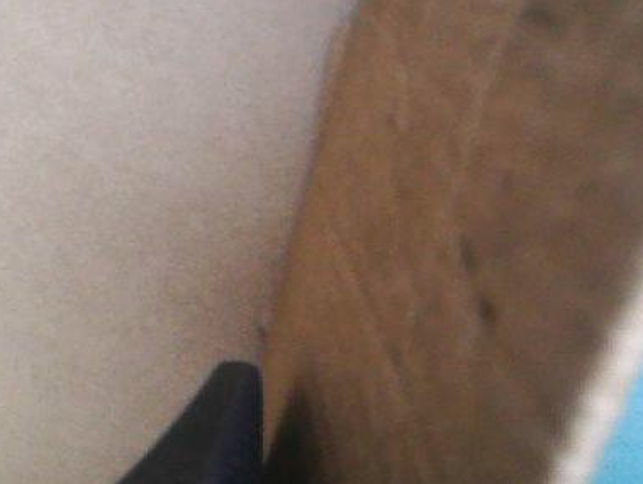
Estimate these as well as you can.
Is the box seen at (519, 175) or is the point at (168, 410) the farther one from the camera? The point at (168, 410) is the more distant one.
Quick one: depth of the point at (89, 177)? I need it in millimetres. 163 mm, roughly.
100 mm — is the point at (309, 106) closer than that to the camera? True or false? False
From where this photo was taken, how far away is the point at (89, 112)? I need it in millimetres. Estimated at 160 mm.
Check whether the distance from the camera to the point at (100, 136) is below 300 mm. True or false? True
In this picture, how far from the camera is the point at (165, 213)? I need it in millimetres. Depth: 164 mm.
